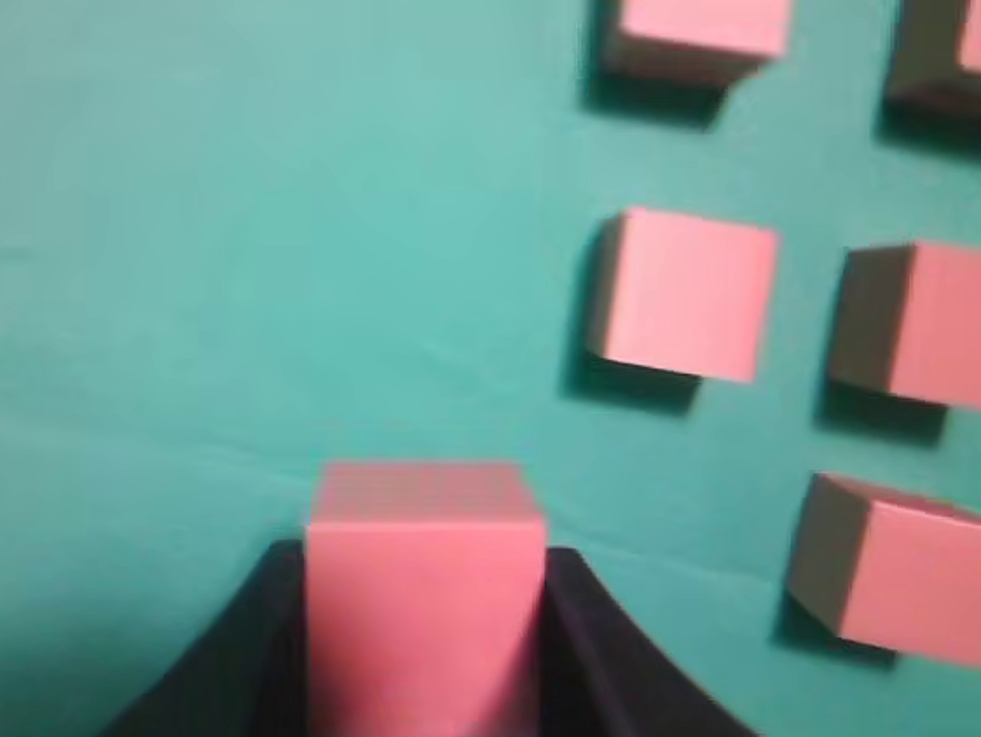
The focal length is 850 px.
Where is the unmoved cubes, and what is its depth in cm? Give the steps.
Location: (683, 296)
Opposite edges: (595, 279), (767, 309)
Span in the image = √((767 - 595)² + (309 - 279)²) = 175 px
Physical span ≈ 3.6 cm
Depth = focal length × physical span / span in the image = 850 × 3.6 / 175 = 17.5 cm
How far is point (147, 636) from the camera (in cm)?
21.8
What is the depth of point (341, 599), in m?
0.107
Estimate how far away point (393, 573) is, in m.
0.107
